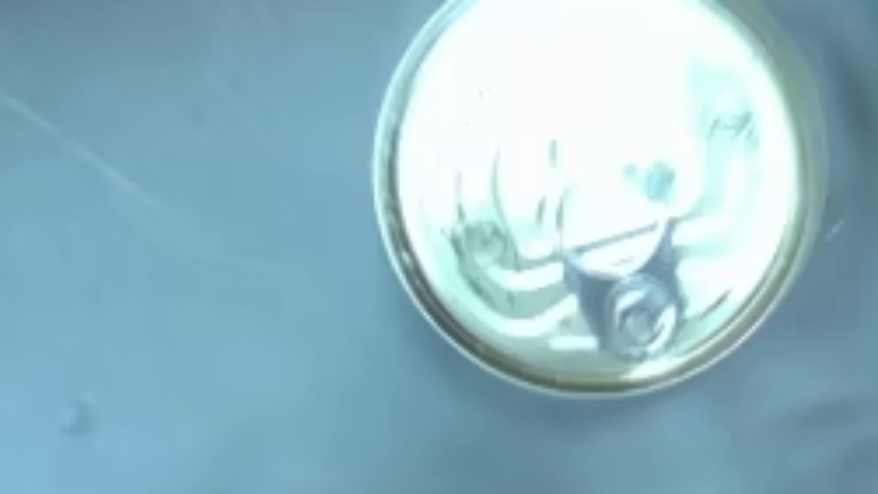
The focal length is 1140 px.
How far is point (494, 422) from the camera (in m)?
0.232
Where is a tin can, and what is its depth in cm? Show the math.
Location: (603, 127)
Opposite edges: (376, 168), (823, 168)
Span in pixels = 823 − 376 = 447 px
Real span ≈ 7.5 cm
Distance = focal length × real span / span in pixels = 1140 × 7.5 / 447 = 19.1 cm
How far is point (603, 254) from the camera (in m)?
0.191
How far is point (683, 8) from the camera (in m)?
0.188
